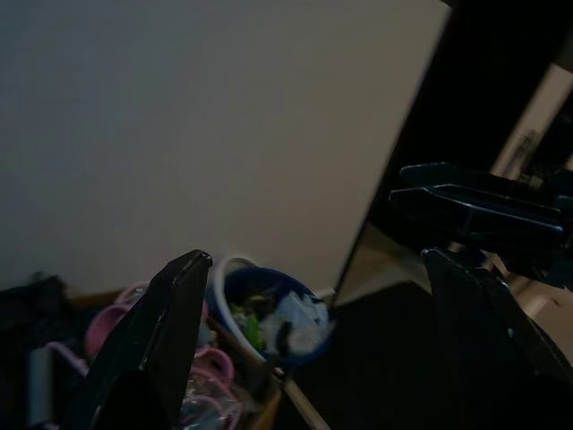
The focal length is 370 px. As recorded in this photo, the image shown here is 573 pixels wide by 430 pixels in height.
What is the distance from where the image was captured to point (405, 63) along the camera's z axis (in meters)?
0.924

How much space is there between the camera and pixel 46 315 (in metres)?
0.556

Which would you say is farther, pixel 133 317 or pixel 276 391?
pixel 276 391

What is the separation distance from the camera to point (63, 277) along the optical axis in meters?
0.632

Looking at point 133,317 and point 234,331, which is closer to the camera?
point 133,317

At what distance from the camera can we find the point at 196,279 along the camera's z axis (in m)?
0.098

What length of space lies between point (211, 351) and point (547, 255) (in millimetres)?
590

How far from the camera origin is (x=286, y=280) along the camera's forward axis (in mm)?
909

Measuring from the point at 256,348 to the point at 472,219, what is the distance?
2.201 feet

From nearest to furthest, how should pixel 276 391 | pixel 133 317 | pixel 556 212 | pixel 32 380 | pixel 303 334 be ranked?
pixel 133 317
pixel 556 212
pixel 32 380
pixel 276 391
pixel 303 334

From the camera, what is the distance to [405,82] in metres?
0.955

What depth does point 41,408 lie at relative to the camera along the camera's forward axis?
461 millimetres

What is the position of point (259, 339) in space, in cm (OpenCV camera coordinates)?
(-6.4, 26.6, 76.7)

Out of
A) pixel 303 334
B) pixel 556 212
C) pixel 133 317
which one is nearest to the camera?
pixel 133 317

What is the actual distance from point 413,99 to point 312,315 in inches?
25.49

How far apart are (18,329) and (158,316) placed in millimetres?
582

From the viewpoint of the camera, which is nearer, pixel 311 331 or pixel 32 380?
pixel 32 380

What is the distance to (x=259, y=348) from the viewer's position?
75.4 centimetres

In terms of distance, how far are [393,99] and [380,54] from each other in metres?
0.143

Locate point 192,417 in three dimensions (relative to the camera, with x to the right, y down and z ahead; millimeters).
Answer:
(-142, 300, 534)

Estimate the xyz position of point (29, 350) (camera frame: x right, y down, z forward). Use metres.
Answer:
(-0.359, 0.189, 0.499)

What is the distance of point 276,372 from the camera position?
686 millimetres

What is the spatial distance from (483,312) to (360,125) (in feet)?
2.945
